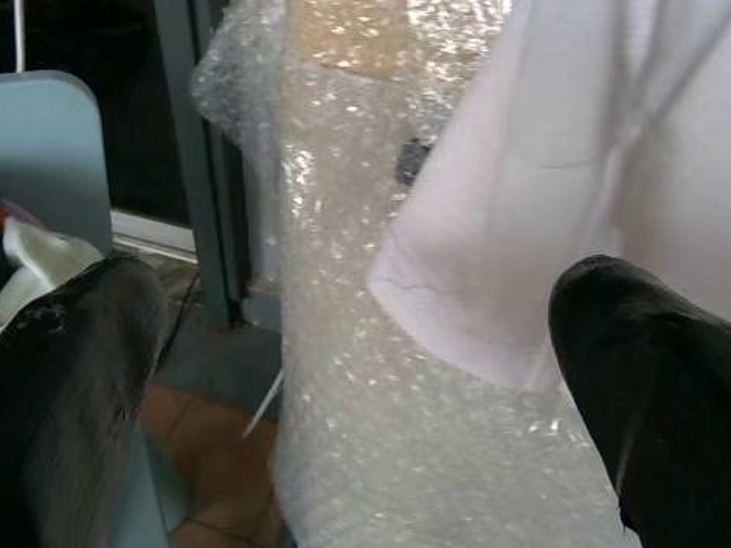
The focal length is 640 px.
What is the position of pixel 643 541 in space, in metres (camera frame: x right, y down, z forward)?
(0.035, 0.034, 0.084)

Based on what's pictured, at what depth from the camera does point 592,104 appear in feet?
0.527

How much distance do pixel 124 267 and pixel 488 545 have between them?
9.90 inches

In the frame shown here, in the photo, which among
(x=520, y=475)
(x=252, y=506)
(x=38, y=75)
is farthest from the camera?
(x=252, y=506)

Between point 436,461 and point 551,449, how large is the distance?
52 millimetres

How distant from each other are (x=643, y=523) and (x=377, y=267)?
132mm

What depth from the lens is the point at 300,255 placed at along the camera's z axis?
10.52 inches

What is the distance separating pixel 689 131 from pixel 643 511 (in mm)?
125

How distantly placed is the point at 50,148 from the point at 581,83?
1.529 feet

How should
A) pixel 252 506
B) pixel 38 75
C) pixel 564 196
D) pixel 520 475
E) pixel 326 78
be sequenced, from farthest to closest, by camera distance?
pixel 252 506
pixel 38 75
pixel 520 475
pixel 326 78
pixel 564 196

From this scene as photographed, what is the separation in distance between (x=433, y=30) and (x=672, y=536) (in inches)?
6.43

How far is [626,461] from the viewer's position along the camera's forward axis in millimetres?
85

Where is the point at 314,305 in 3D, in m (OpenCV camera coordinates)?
(-0.022, 0.014, 0.275)

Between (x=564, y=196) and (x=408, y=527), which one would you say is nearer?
(x=564, y=196)

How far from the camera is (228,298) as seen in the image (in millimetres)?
1053

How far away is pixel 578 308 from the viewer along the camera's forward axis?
9.8 cm

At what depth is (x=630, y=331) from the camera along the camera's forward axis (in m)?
0.081

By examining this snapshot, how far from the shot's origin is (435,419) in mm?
267

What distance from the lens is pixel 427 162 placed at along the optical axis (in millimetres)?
191

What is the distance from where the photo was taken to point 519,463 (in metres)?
0.259

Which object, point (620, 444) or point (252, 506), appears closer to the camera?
point (620, 444)

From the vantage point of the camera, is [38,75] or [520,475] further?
[38,75]

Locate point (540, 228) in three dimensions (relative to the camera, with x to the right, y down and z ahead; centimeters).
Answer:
(4.7, -1.2, 17.4)
